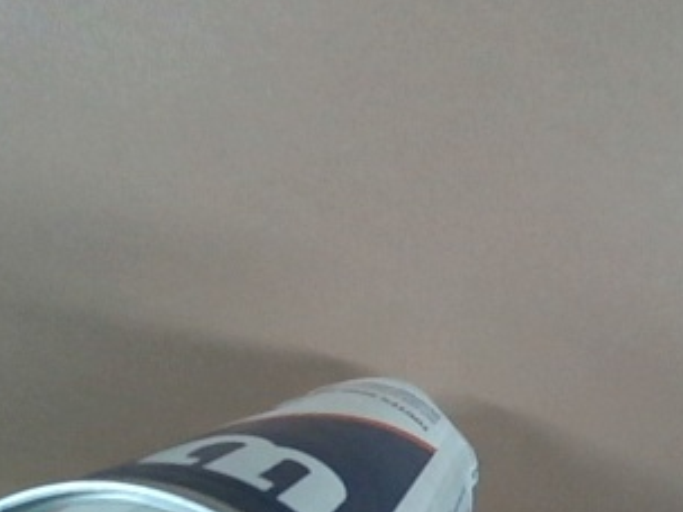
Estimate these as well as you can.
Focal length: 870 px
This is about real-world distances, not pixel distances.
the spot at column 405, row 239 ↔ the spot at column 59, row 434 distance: 17.2 centimetres
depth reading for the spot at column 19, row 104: 37.9 centimetres
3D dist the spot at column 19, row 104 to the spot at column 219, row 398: 14.4 centimetres
